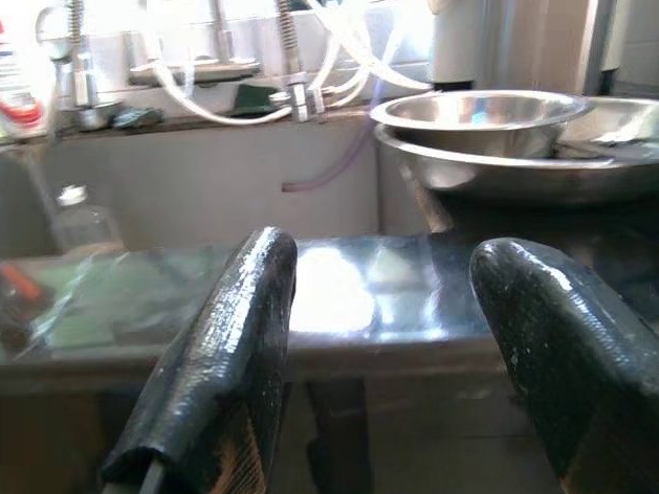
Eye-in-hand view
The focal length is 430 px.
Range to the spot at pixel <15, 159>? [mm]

601 mm

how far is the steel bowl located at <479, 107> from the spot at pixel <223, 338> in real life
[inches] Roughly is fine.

11 in

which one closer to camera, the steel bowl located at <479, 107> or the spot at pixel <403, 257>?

the spot at pixel <403, 257>

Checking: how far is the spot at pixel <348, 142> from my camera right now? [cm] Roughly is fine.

58 cm

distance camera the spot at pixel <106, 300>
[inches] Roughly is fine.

6 in

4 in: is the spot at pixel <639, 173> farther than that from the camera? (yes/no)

yes

